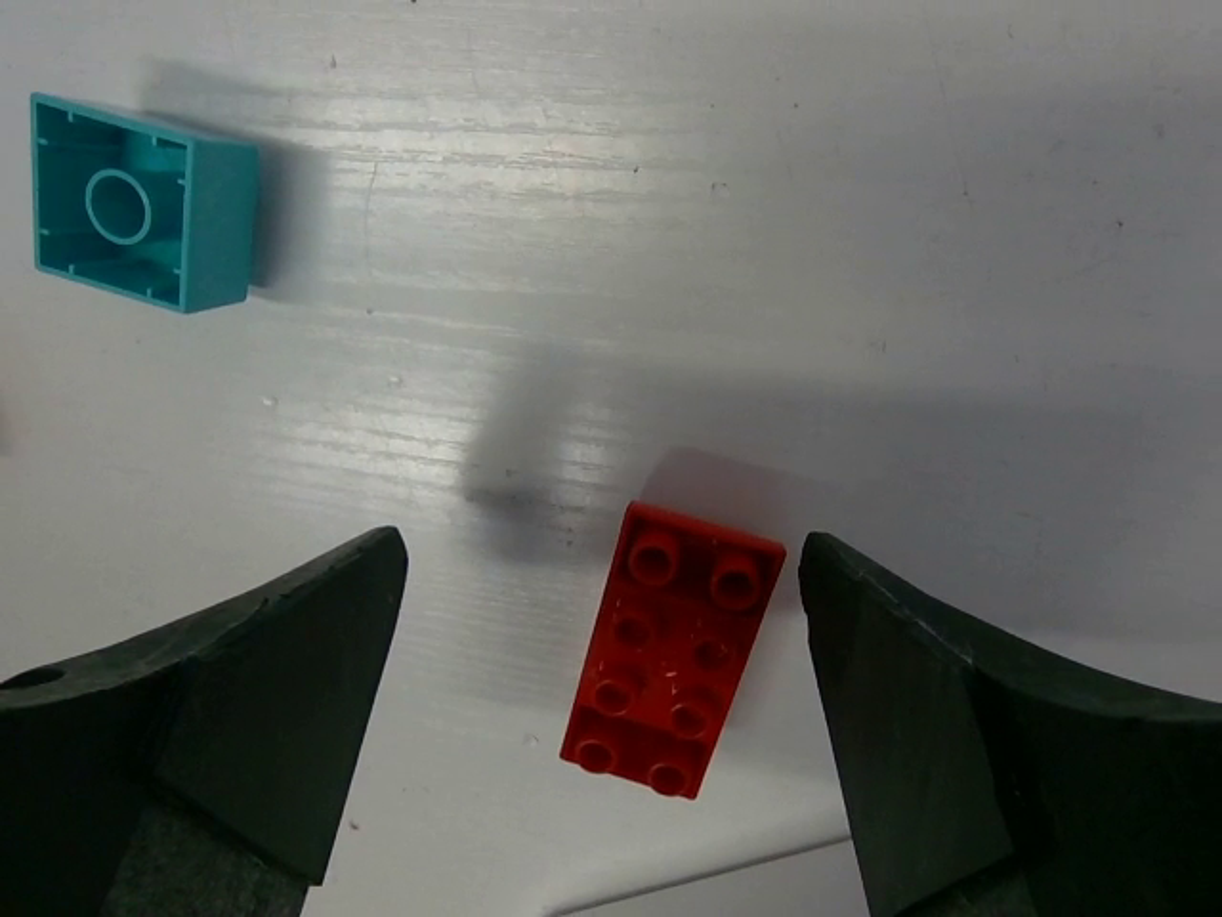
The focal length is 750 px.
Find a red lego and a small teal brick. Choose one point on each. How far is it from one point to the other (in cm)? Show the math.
Red lego: at (690, 583), depth ≈ 14.4 cm
Small teal brick: at (146, 201), depth ≈ 12.5 cm
Difference in the image plane ≈ 11.5 cm
Depth difference = 14.4 - 12.5 = 1.9 cm
Straight-line distance = √(difference in the image plane² + depth difference²) = √(11.5² + 1.9²) = 11.7 cm
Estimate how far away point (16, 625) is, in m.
0.189
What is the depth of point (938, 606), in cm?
10.1
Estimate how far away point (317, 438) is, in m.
0.158
